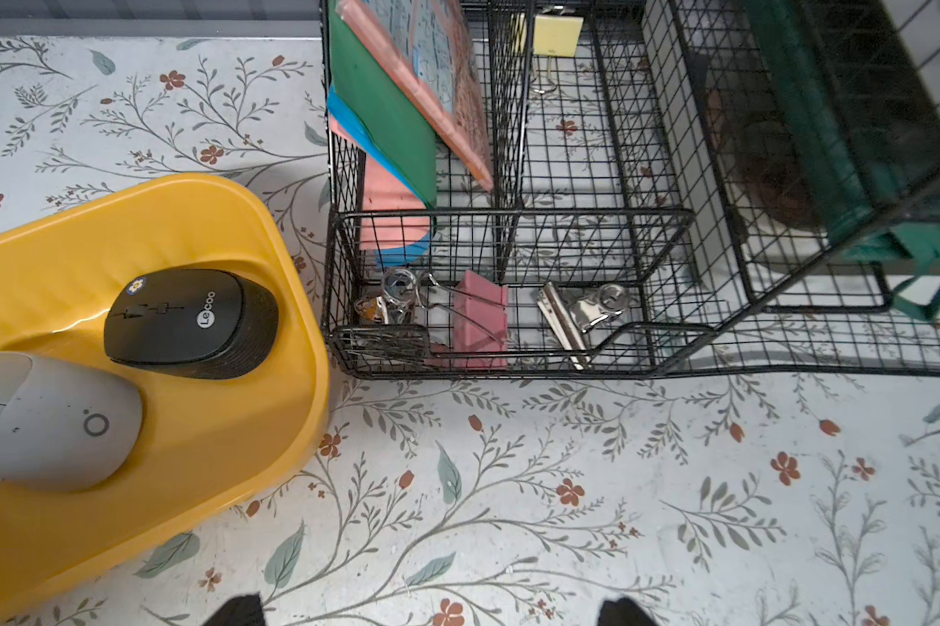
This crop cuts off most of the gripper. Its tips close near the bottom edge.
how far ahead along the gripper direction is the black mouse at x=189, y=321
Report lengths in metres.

About 0.17 metres.

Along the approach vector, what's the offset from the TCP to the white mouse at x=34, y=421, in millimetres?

About 122 millimetres.

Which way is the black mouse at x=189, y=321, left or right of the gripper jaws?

Left.

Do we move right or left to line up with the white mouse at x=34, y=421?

Left.

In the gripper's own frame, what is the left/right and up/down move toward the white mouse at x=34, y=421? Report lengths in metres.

0.20 metres left, 0.04 metres down.

